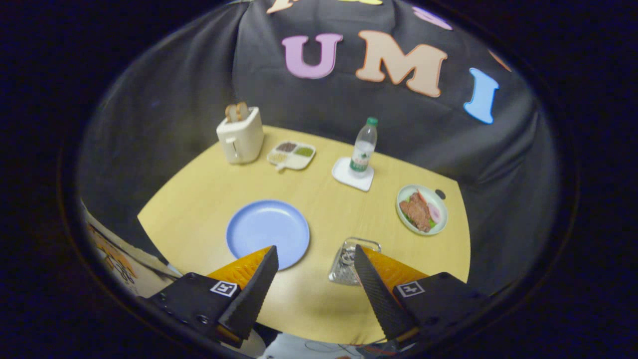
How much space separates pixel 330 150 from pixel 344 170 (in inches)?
5.24

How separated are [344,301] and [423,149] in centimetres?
66.6

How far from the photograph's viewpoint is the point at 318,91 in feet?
1.861

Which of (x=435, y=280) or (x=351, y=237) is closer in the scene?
(x=435, y=280)

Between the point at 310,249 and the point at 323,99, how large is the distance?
2.059ft

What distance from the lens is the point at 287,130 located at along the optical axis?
0.729m

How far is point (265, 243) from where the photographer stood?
1.148 ft

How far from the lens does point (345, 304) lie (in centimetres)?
25.8

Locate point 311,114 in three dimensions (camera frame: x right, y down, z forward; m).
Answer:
(-0.049, -0.370, 0.670)

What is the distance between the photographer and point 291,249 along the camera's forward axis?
0.344 metres

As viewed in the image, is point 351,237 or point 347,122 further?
point 347,122

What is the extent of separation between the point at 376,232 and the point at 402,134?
0.451 meters

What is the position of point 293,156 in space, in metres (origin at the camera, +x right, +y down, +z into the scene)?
(-0.104, -0.121, 0.564)

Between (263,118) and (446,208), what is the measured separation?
3.221 feet

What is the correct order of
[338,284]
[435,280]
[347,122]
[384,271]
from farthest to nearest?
1. [347,122]
2. [338,284]
3. [384,271]
4. [435,280]

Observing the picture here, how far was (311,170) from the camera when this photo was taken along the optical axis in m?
0.539

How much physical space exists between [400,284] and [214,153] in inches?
30.91

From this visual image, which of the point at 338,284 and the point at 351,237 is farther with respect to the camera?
the point at 351,237

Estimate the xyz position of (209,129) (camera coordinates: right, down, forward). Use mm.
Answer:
(-704, -399, 774)

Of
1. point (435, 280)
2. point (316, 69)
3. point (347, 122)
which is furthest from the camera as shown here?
point (347, 122)

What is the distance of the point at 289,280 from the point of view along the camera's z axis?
0.296m

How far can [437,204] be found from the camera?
0.447 m

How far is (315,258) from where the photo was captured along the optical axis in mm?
341
